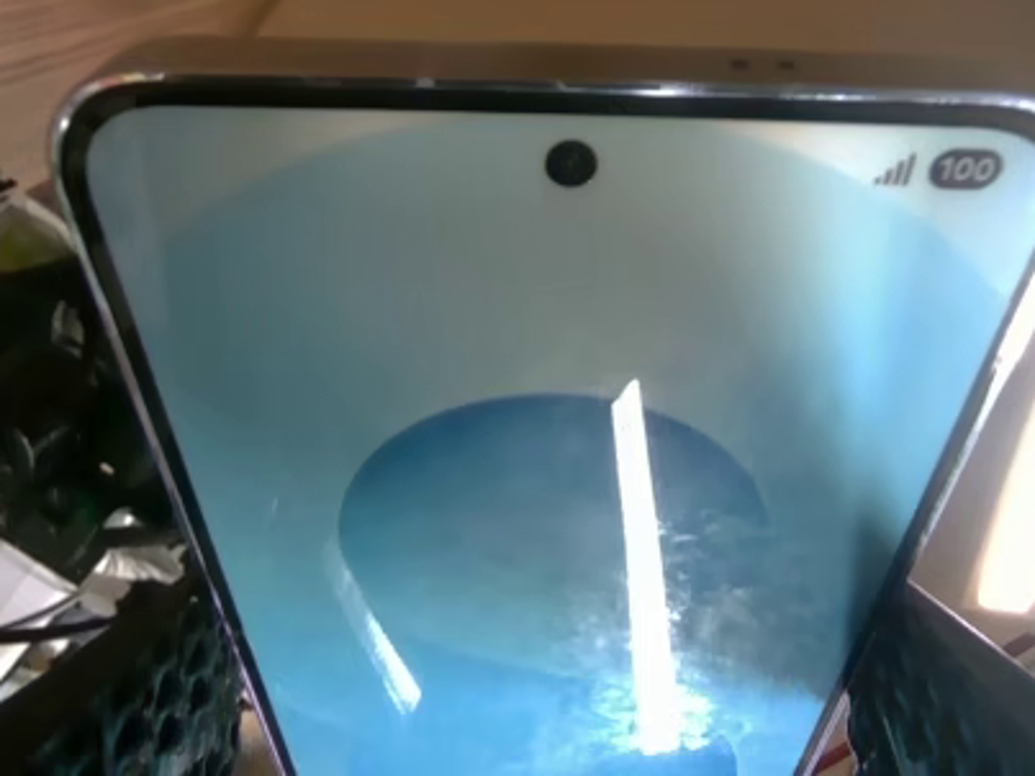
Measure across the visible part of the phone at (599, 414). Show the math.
Physical span ≈ 7.3 cm
Edge pixels: (137, 405), (979, 422)
Span in pixels = √((979 − 137)² + (422 − 405)²) = 842 px
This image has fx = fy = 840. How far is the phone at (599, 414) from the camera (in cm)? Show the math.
Distance from the camera = focal length × physical span ÷ span in pixels = 840 × 7.3 ÷ 842 = 7.3 cm
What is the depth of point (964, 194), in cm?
6.1
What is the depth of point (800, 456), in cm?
7.5
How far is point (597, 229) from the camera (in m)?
0.063
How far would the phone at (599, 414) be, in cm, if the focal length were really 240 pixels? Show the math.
Distance from the camera = focal length × physical span ÷ span in pixels = 240 × 7.3 ÷ 842 = 2.1 cm
